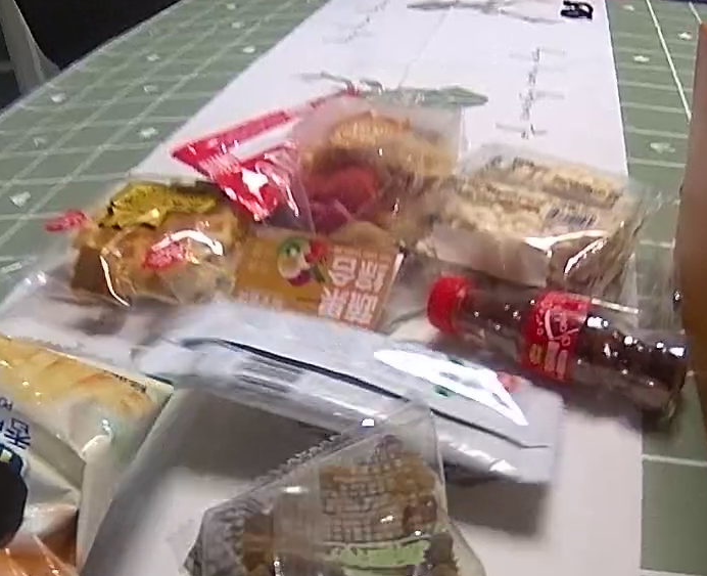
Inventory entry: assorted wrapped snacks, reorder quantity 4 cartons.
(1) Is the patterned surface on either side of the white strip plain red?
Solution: No, the surface is green with white lines.
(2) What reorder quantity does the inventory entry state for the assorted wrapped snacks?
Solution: The stated reorder quantity is 4 cartons.
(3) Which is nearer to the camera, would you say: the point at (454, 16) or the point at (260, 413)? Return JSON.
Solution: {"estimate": "point at (260, 413)"}
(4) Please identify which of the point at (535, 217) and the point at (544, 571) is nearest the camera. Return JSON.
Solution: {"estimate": "point at (544, 571)"}
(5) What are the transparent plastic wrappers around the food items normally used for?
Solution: They are normally used to keep food clean and fresh.
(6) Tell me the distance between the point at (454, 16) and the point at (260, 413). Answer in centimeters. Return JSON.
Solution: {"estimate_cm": 55.1}
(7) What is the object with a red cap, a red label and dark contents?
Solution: A bottle of cola.
